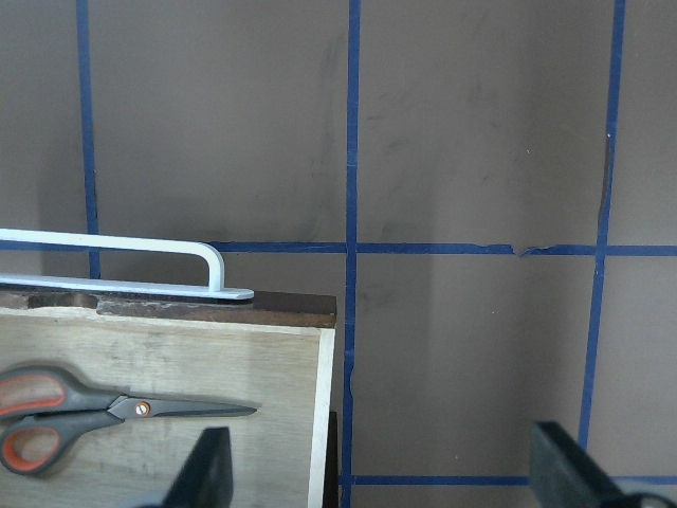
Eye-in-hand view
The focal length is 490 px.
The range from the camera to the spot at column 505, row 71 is 443 mm.
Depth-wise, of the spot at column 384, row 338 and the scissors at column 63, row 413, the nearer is the scissors at column 63, row 413.
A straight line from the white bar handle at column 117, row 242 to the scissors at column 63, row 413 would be 141 mm long.
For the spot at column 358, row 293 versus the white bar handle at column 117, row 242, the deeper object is the spot at column 358, row 293.
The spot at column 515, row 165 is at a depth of 455 mm.
